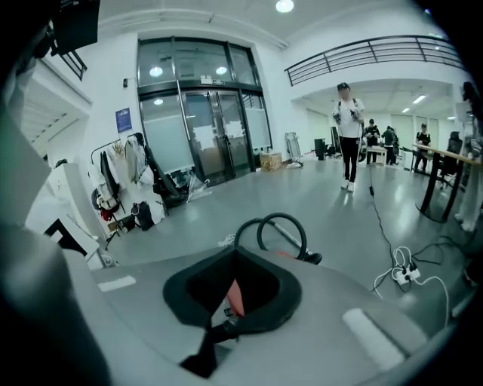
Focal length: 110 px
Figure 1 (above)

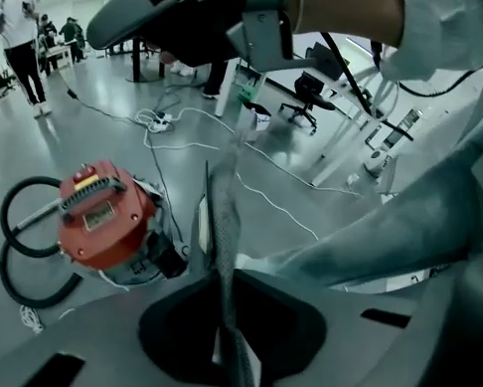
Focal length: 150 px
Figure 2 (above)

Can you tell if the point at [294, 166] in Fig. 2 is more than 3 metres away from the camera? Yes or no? No.
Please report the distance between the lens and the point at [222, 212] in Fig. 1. 1.65 metres.
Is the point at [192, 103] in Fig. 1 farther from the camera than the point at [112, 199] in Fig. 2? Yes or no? Yes.
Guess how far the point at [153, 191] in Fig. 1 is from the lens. 1.66 metres.
